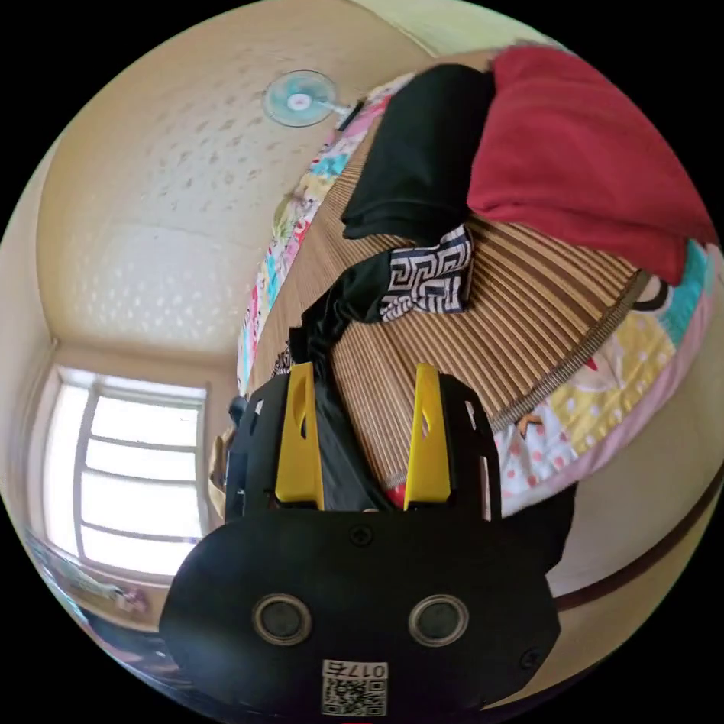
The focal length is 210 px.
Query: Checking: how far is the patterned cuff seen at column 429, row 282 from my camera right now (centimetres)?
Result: 26.1 cm
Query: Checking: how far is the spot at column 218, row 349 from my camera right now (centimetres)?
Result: 198.7 cm
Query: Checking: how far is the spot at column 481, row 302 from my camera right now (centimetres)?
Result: 21.5 cm
